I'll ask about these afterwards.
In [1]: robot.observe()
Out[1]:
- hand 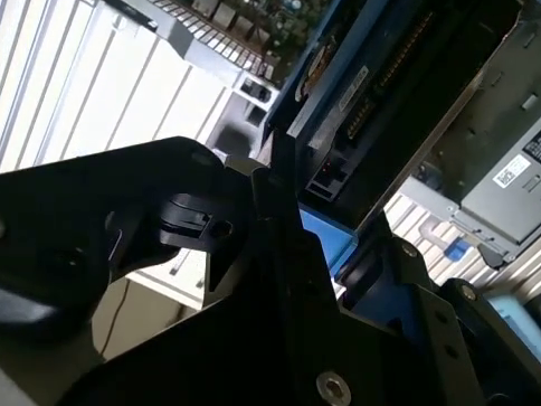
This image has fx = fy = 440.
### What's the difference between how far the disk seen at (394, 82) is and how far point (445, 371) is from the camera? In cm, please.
4.5 cm

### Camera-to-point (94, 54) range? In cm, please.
45.7 cm

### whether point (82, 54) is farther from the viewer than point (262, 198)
yes

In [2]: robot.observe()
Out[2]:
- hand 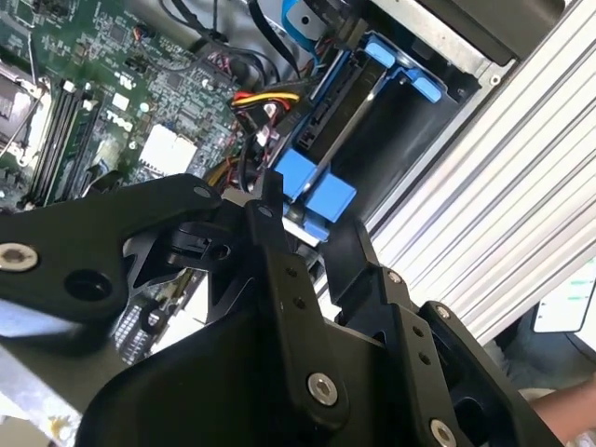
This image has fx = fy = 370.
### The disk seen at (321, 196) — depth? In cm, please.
22.8 cm

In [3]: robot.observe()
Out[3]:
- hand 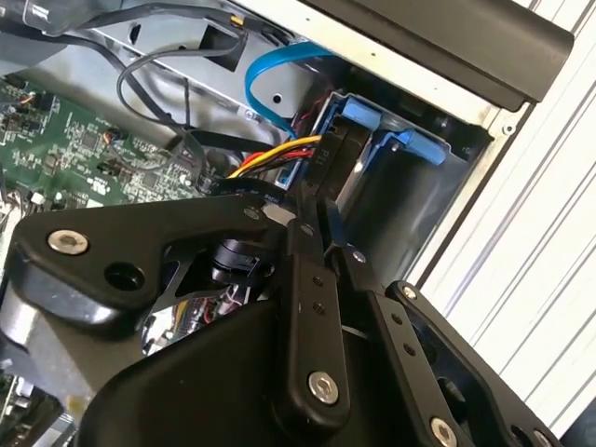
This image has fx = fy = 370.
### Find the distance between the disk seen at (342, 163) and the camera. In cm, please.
17.0 cm

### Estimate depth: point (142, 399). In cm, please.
5.5 cm

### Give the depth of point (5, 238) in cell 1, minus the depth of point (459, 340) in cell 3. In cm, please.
-3.0 cm

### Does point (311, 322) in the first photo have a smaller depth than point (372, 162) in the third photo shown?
yes

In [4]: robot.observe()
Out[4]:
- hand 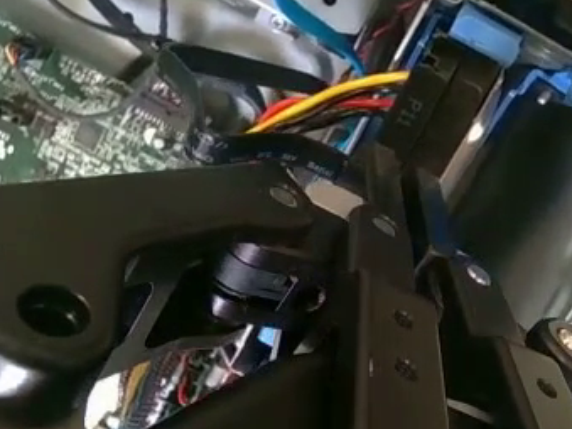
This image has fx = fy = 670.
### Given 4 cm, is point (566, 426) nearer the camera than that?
no

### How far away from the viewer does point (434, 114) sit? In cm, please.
15.9 cm

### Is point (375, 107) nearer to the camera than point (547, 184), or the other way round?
point (375, 107)

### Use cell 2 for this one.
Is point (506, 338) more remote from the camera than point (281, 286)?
yes

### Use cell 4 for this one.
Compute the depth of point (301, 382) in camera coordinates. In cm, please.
8.4 cm

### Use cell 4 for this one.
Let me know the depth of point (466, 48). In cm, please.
15.4 cm

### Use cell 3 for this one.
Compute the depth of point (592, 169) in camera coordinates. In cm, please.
31.7 cm

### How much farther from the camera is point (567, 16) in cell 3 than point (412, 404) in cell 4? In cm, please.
21.5 cm

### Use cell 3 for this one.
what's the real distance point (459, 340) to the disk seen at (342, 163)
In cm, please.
9.5 cm

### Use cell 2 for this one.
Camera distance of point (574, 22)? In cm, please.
31.7 cm

